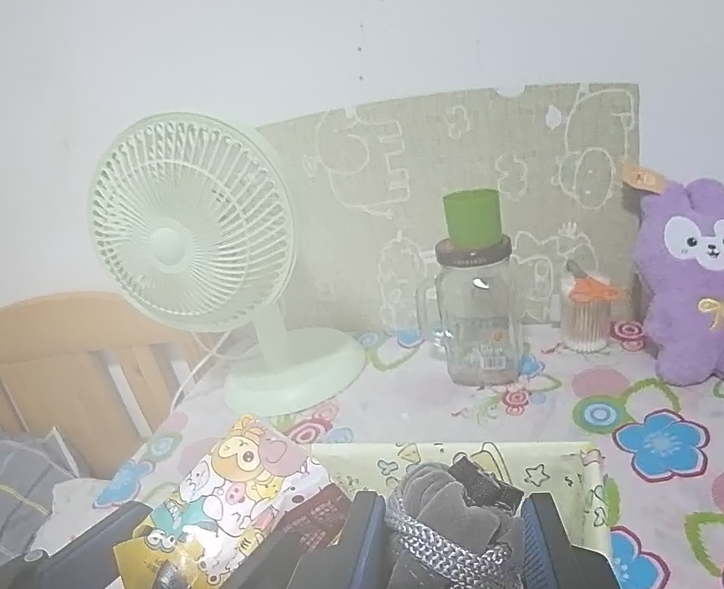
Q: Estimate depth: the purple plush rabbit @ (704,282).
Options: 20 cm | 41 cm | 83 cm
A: 41 cm
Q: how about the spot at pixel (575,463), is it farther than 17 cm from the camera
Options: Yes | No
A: Yes
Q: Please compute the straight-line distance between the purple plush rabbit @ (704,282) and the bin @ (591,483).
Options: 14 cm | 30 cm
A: 30 cm
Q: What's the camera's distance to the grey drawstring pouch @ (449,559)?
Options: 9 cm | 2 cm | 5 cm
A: 9 cm
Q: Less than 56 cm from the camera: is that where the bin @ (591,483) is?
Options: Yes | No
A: Yes
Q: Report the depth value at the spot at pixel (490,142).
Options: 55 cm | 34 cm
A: 55 cm
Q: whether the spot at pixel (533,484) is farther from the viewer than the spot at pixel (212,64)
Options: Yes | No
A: No
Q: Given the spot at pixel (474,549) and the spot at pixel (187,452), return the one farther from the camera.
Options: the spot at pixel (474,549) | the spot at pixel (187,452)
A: the spot at pixel (187,452)
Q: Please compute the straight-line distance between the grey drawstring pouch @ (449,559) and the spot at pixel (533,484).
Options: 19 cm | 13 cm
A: 19 cm
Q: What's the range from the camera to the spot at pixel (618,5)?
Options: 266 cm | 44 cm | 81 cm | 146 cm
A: 44 cm
